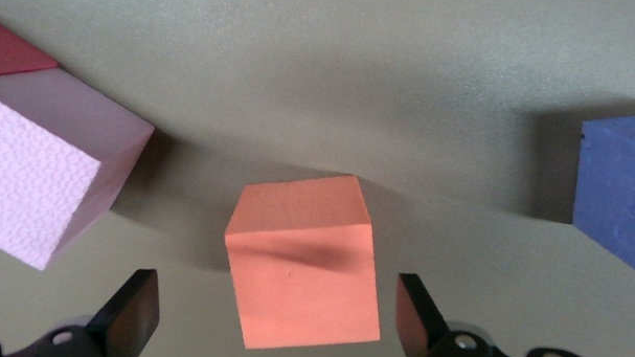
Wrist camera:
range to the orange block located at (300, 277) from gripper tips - 0.6 inches
